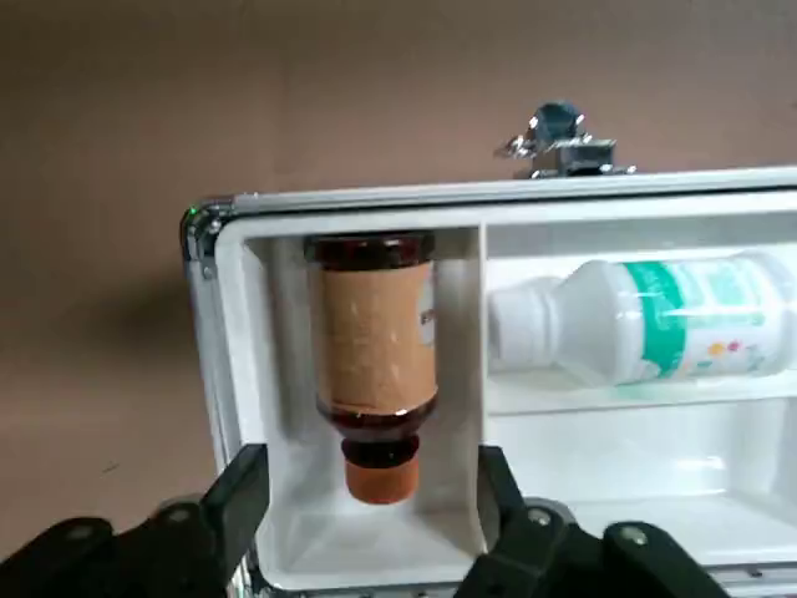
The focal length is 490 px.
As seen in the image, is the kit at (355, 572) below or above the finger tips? below
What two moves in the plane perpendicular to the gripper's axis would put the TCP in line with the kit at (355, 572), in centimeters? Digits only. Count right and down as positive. (-0.9, 5.4)
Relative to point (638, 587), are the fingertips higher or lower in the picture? higher
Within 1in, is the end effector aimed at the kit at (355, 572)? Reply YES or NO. NO
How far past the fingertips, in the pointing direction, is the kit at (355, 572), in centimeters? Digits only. 2.0
